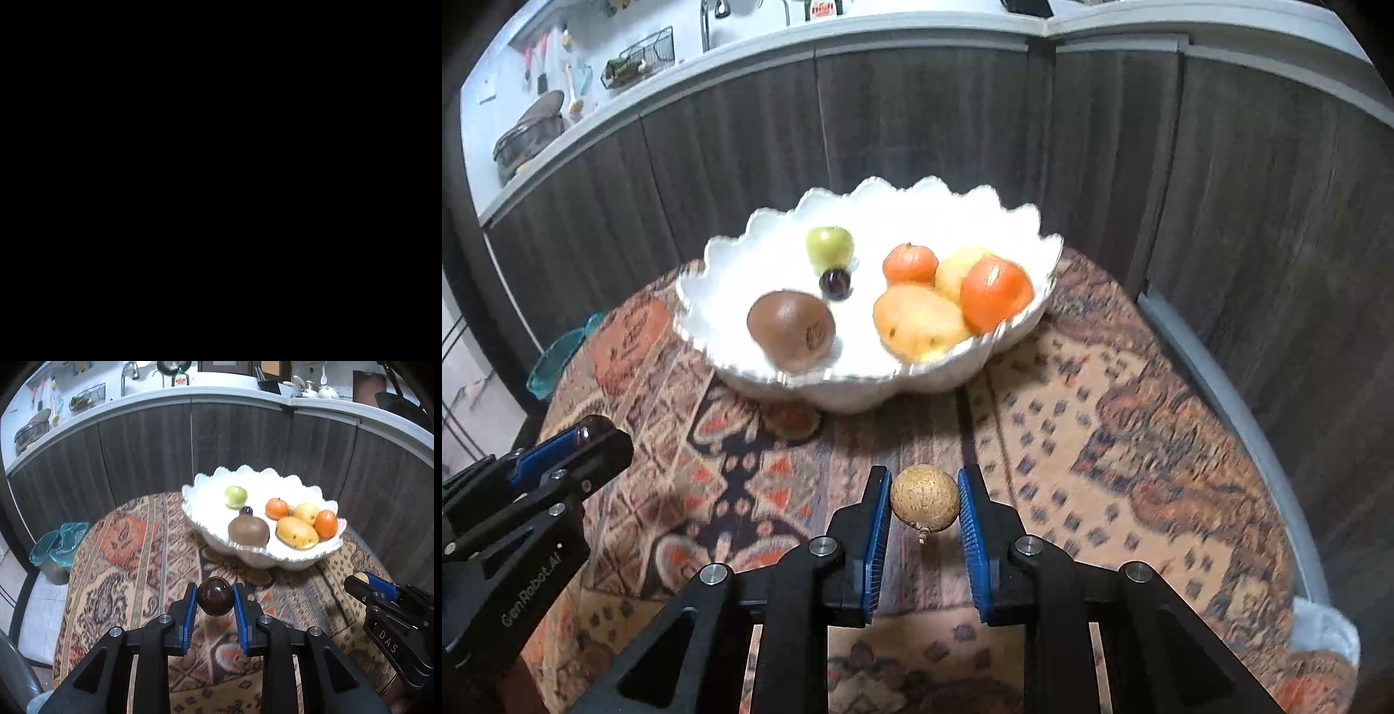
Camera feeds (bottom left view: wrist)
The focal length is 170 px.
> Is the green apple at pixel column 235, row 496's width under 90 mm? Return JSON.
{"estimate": true}
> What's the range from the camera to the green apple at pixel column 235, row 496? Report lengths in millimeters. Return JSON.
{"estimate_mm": 308}
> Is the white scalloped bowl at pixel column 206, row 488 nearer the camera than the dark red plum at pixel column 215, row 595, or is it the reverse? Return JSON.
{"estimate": "dark red plum"}
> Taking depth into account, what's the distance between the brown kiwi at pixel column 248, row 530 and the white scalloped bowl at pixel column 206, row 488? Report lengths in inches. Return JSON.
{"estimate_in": 6.0}
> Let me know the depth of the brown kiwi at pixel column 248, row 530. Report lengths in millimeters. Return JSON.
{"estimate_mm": 216}
